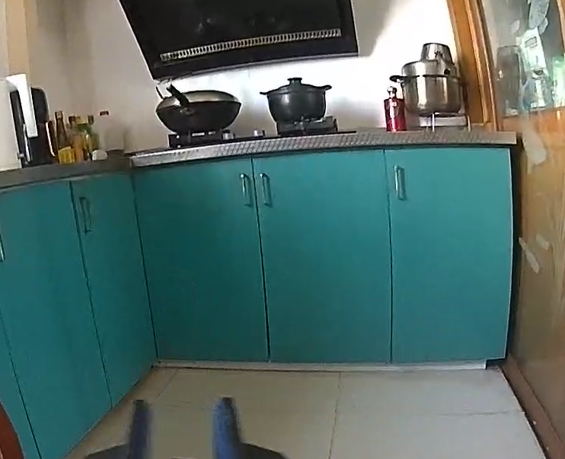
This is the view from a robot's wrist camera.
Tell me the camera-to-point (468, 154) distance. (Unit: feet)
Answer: Somewhere near 4.5 ft.
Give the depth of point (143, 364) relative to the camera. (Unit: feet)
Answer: About 5.0 ft from the camera.
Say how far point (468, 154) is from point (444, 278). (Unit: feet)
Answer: About 1.3 ft.
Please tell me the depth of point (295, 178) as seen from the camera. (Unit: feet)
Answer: It's 4.8 ft away.
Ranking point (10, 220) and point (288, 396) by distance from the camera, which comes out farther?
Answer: Probably point (288, 396).
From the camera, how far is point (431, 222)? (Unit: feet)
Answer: Point (431, 222) sits about 4.7 ft away.
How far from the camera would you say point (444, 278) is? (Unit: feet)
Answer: 4.7 ft or so.
